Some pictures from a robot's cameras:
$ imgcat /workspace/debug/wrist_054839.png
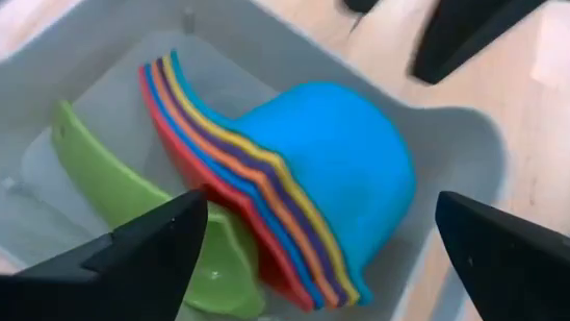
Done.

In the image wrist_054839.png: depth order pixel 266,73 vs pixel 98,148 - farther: pixel 266,73
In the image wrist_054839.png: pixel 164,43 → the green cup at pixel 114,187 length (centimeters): 10
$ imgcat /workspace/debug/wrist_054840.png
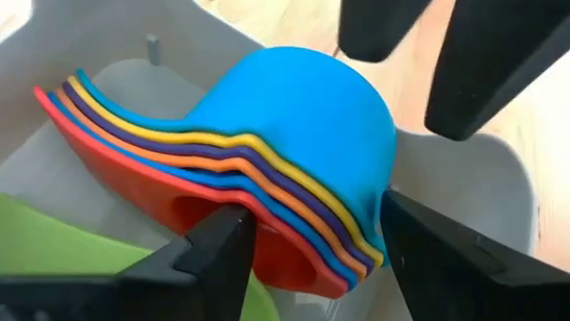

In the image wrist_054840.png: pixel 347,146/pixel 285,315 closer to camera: pixel 347,146
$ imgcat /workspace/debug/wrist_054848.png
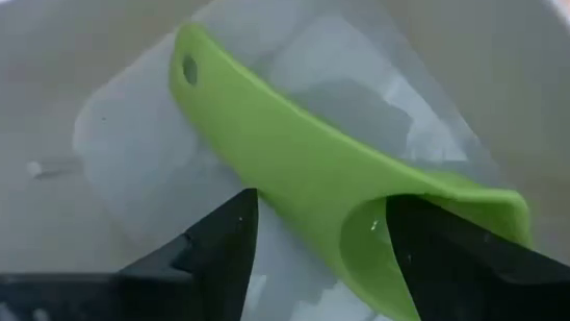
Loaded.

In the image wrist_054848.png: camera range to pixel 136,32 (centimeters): 11
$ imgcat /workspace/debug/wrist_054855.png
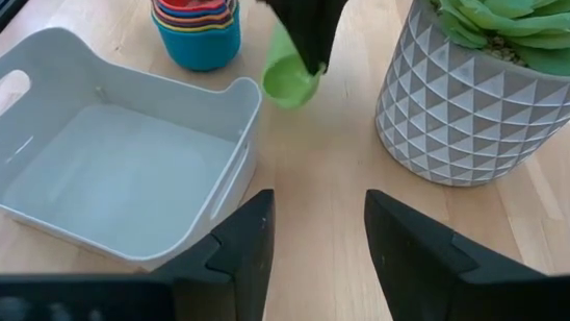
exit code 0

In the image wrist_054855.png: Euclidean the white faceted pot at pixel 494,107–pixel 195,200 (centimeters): 22
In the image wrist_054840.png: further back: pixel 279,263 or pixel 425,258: pixel 279,263
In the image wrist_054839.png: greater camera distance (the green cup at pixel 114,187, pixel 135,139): pixel 135,139
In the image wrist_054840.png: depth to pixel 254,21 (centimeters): 21
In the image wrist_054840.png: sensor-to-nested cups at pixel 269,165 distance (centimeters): 9
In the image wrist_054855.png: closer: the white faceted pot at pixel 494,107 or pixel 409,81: white faceted pot at pixel 494,107
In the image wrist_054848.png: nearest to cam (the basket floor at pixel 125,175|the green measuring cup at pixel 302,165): green measuring cup
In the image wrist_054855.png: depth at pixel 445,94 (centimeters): 21
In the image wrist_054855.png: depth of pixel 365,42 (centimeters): 38
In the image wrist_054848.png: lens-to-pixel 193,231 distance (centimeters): 8
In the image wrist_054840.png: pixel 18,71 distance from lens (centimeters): 13
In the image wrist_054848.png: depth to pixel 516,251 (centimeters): 7
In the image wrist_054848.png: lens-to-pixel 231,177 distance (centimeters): 12
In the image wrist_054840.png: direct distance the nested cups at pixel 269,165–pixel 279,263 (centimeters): 4
